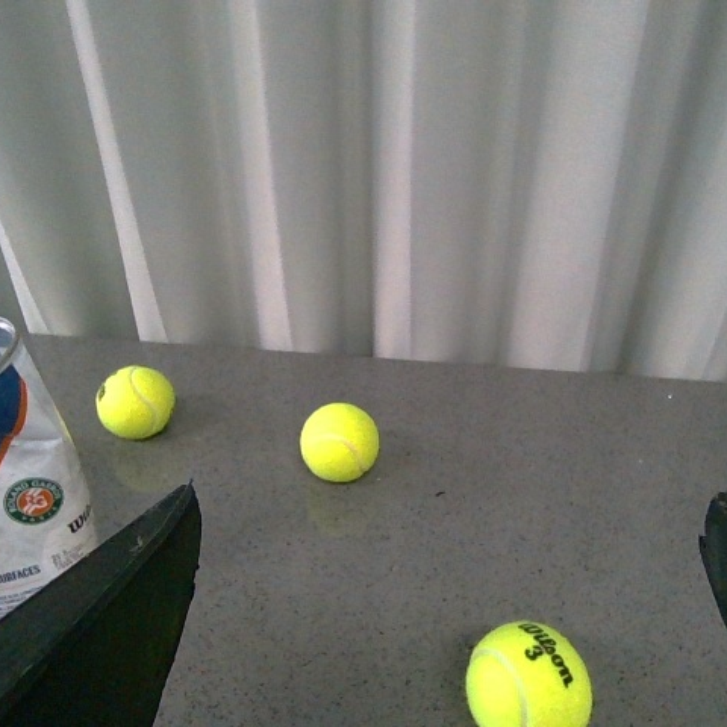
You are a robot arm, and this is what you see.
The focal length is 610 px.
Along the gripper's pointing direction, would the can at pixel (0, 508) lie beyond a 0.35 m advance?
No.
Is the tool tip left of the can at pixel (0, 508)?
No.
